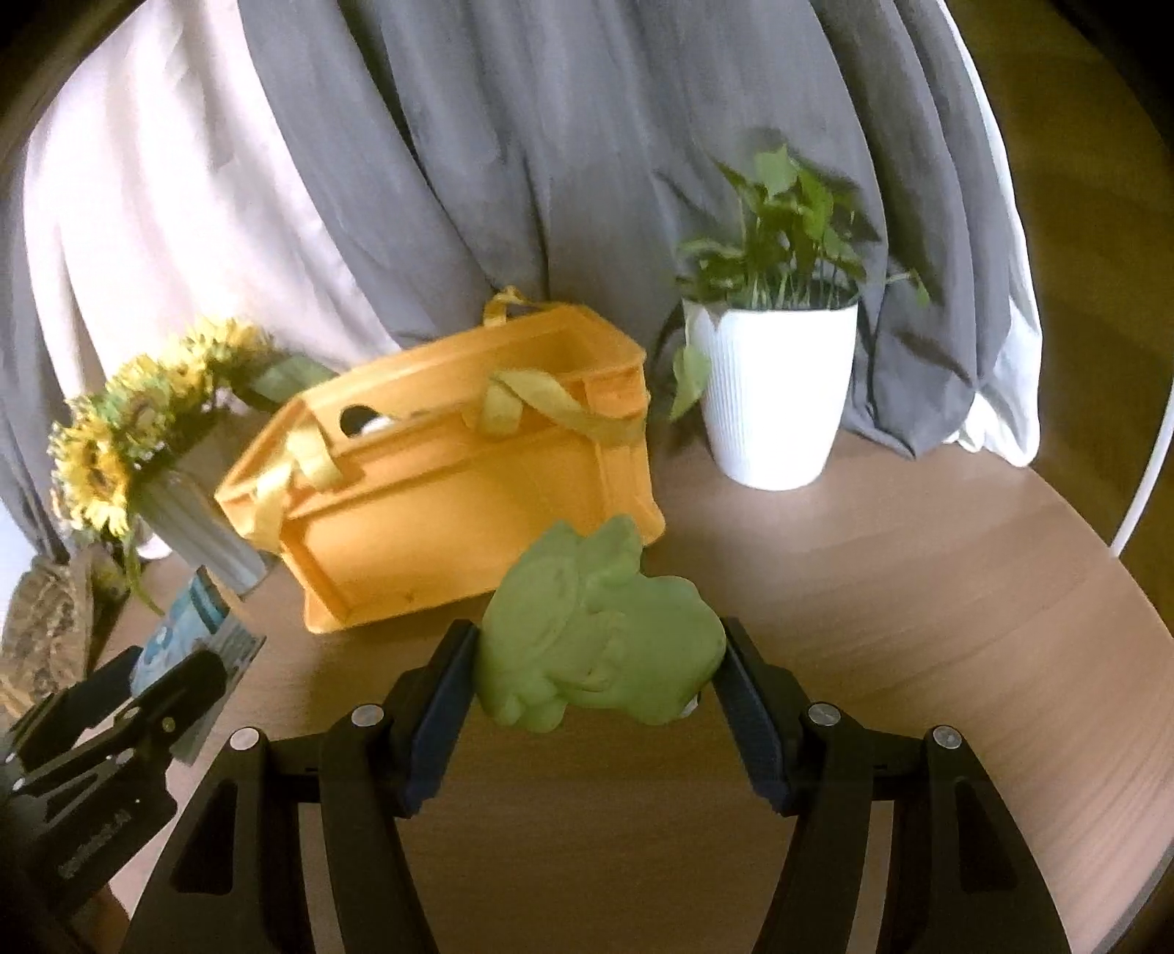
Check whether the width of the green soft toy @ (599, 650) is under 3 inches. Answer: Yep
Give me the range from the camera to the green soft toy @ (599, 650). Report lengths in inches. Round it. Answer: 4 inches
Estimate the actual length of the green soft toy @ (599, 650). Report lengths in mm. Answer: 58 millimetres
